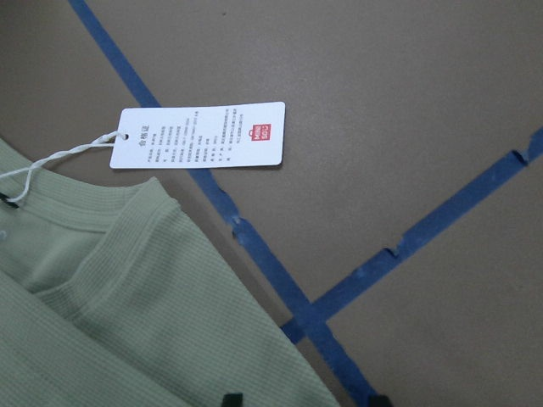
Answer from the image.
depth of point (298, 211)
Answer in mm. 197 millimeters
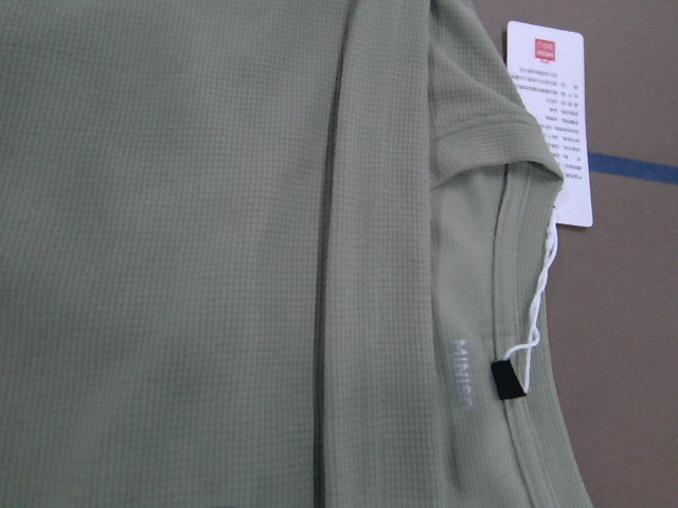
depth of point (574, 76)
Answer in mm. 242 millimeters
